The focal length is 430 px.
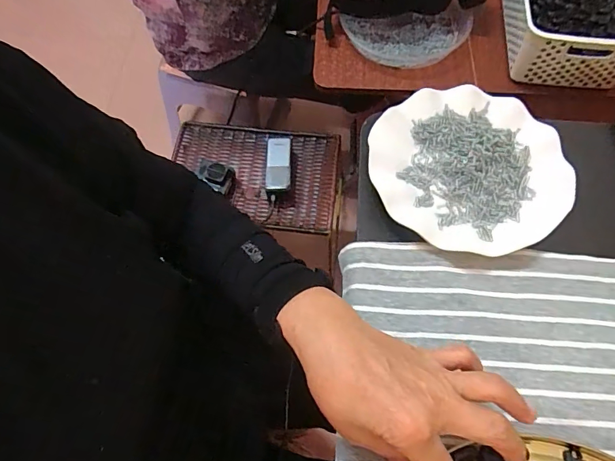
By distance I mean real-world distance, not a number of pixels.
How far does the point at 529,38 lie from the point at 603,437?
0.61 metres

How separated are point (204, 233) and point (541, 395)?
30.4 cm

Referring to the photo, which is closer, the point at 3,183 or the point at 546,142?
the point at 3,183

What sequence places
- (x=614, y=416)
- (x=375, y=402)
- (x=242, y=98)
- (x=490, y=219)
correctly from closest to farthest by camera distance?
(x=375, y=402)
(x=614, y=416)
(x=490, y=219)
(x=242, y=98)

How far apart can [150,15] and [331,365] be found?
2.990 ft

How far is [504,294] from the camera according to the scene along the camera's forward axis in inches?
14.78

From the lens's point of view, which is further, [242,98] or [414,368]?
[242,98]

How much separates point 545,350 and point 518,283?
0.189 ft

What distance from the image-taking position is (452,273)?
381 millimetres

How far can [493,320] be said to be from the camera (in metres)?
0.36

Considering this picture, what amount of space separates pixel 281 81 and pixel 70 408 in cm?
81.4

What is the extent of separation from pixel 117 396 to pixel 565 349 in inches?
16.55

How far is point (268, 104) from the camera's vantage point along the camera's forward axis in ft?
4.44

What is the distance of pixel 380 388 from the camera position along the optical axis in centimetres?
27.4

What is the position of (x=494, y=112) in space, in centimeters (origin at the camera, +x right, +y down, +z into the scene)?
(19.3, -12.2, 44.5)

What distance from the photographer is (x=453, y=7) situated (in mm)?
796

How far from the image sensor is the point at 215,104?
1.11 meters

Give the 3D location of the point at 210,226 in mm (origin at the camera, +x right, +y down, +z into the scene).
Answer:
(-85, -4, 380)

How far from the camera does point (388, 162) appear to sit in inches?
16.59

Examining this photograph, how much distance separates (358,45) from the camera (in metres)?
0.80

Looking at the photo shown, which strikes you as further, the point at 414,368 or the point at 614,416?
the point at 614,416

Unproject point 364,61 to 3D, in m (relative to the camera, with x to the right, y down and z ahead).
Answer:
(0.105, -0.309, 0.793)

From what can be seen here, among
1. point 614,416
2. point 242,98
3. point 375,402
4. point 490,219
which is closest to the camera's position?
point 375,402
